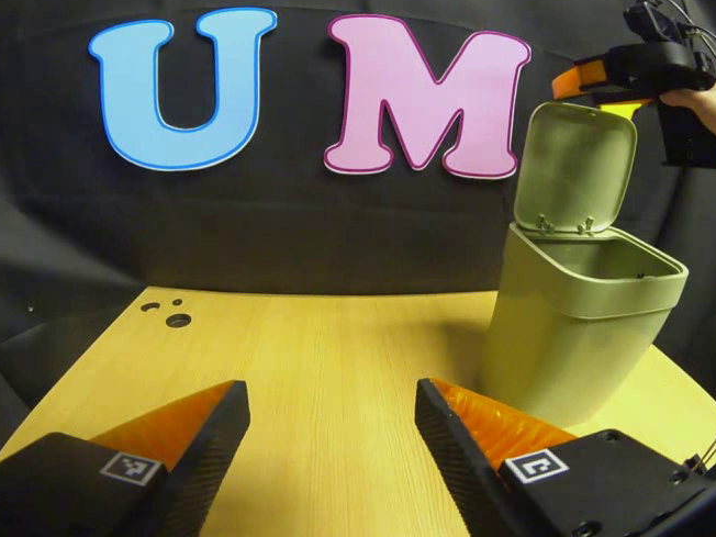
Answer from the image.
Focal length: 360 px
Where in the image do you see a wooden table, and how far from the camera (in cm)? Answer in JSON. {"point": [302, 353], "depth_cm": 56.2}
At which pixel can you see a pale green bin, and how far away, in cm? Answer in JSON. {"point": [577, 320], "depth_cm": 28.9}
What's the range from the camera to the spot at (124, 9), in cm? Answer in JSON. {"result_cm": 30.0}
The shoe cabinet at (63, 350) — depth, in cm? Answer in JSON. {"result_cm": null}
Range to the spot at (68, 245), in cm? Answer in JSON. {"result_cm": 50.7}
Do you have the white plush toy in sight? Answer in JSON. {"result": false}
